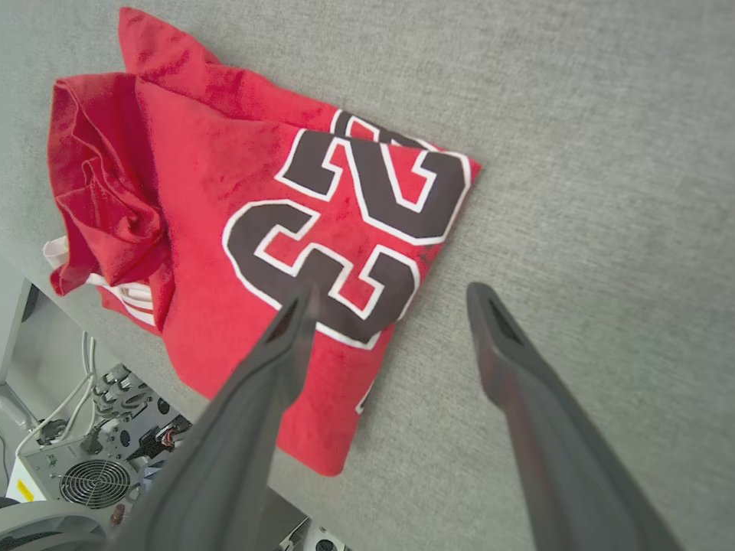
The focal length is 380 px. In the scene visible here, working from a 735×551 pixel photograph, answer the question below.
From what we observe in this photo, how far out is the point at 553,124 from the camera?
0.454ft

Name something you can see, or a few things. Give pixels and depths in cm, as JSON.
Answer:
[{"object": "garment", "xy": [244, 192], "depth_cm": 16.6}]

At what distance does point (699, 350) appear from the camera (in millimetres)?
119

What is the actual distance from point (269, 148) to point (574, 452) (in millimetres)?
160

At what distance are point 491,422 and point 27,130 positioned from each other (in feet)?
1.394

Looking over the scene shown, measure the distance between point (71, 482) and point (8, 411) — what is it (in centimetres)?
62.2

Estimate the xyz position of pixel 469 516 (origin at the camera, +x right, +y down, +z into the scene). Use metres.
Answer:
(0.044, 0.105, 0.159)

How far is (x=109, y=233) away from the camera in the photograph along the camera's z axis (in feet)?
0.603

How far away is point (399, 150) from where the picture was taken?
149 millimetres

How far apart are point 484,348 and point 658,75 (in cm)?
12.3

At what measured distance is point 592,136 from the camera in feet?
0.436

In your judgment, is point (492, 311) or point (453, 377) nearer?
point (492, 311)

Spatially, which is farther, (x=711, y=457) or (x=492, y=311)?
(x=711, y=457)

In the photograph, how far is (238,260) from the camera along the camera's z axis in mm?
155

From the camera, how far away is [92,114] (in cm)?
18.3

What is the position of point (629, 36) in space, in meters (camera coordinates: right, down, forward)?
(0.096, -0.088, 0.128)

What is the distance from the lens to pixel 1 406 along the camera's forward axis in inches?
41.18
